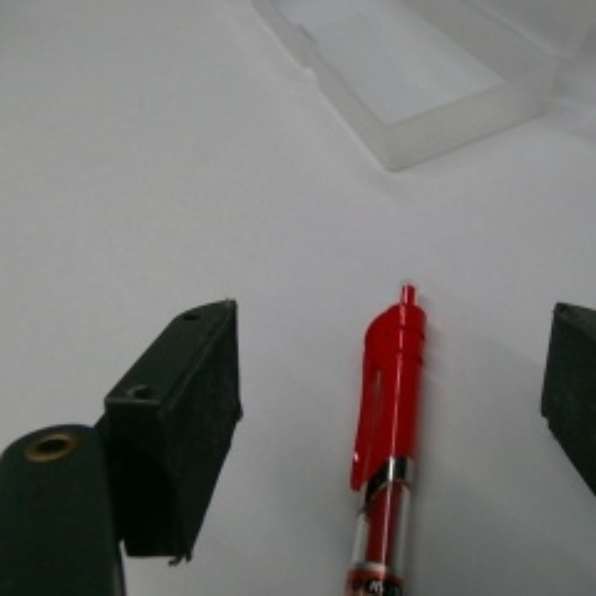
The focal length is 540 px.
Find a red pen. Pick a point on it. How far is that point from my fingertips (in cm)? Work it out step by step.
Where the fingertips would meet: at (382, 329), depth ~ 11.2 cm
Red pen: at (386, 438), depth ~ 12.6 cm
Ahead = object depth - fingertip depth = 12.6 - 11.2 = 1.4 cm
Right of the fingertips ~ 0.2 cm
Down from the fingertips ~ 2.6 cm
Distance = sqrt(ahead**2 + right**2 + down**2) = sqrt(1.4**2 + 0.2**2 + 2.6**2) = 3.0 cm
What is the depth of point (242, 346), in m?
0.159
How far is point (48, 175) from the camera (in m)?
0.232
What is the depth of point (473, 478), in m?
0.126
